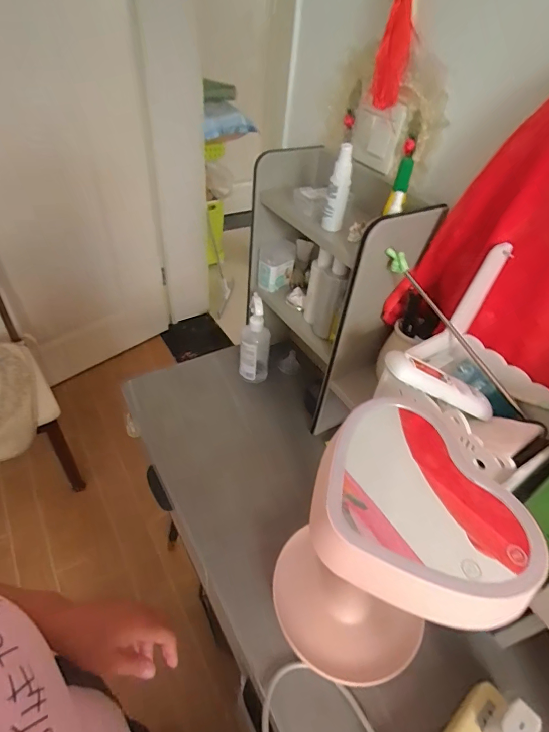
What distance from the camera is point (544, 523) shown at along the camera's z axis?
1.269ft

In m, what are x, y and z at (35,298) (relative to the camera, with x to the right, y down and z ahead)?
(-0.912, -0.254, 1.500)

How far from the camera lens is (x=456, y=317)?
488 millimetres

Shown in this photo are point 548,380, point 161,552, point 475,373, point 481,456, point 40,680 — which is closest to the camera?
point 40,680

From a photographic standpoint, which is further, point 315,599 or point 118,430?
point 118,430

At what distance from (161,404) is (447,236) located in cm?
58.3

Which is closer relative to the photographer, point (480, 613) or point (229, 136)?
point (480, 613)

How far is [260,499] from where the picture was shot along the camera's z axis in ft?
2.304

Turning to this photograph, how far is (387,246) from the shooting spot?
0.492 metres

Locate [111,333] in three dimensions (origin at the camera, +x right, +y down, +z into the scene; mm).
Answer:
(-723, -139, 1741)

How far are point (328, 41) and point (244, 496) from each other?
823 mm

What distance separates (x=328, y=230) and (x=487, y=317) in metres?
0.239

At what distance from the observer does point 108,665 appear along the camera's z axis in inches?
14.87

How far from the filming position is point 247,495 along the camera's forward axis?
2.326 ft

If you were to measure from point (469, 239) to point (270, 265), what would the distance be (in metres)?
0.320

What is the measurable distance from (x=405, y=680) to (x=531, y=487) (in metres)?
0.275

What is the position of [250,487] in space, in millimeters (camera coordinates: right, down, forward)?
(-44, 224, 723)

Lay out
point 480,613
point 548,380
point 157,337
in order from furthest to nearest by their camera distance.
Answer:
point 157,337
point 548,380
point 480,613

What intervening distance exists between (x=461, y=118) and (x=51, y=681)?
26.68 inches

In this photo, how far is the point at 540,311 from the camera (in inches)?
17.16

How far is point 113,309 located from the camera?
170.9cm

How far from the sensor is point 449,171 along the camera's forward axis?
54.2 centimetres

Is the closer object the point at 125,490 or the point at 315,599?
the point at 315,599
